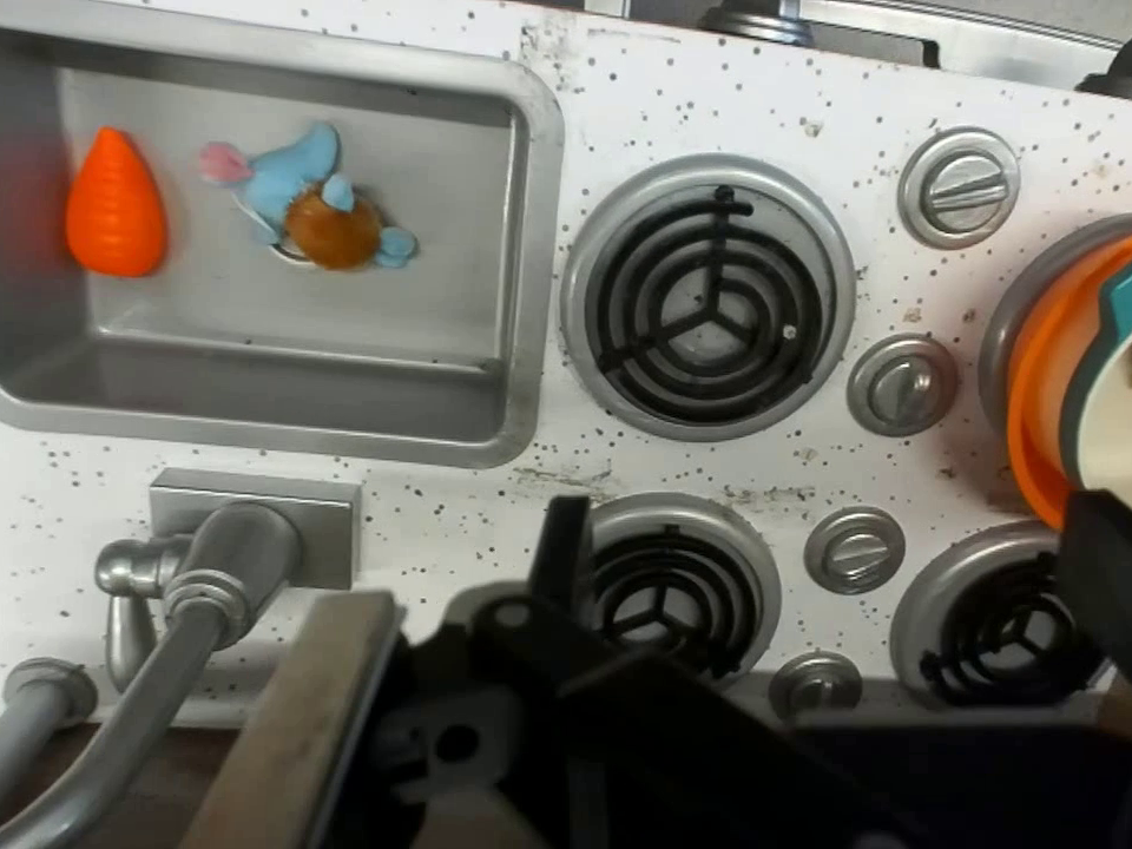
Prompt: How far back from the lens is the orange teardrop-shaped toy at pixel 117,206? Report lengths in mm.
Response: 439

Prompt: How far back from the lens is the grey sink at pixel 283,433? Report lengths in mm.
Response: 429

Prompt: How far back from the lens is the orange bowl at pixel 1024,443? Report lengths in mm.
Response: 376

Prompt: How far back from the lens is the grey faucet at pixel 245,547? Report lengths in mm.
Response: 403

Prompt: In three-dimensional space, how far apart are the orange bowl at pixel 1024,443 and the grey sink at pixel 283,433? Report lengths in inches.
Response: 13.8

